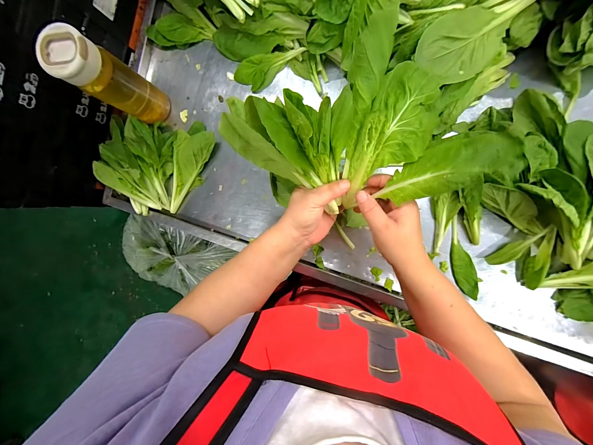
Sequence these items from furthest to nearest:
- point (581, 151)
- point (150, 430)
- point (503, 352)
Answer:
1. point (581, 151)
2. point (503, 352)
3. point (150, 430)

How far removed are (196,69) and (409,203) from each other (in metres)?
0.519

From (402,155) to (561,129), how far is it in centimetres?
30.2

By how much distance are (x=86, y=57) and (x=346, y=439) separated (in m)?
0.528

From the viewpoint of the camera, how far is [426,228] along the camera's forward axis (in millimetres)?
483

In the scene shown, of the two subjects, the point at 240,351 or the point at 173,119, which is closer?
the point at 240,351

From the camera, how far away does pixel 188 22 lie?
52.8 cm

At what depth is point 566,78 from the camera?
42.3 centimetres

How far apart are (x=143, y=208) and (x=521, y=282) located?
29.11 inches

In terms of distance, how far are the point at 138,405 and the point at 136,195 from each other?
45.0cm

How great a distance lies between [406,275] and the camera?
0.312 metres

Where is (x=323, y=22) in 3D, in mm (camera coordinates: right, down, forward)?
(45, -330, 420)

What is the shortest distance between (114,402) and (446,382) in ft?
0.823

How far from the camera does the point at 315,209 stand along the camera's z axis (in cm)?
33.7

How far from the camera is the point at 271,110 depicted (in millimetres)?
279

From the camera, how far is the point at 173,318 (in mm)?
303

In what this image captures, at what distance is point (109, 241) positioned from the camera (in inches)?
61.78

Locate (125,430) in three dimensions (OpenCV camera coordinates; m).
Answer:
(-0.107, 0.129, 0.158)

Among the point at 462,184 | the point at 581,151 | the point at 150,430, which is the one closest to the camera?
the point at 150,430

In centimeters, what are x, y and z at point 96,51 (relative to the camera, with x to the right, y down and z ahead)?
(-29.5, -25.2, 37.4)

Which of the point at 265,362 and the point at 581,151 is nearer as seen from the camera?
the point at 265,362

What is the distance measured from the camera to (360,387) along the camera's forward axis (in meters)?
0.190

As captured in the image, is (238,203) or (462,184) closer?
(462,184)
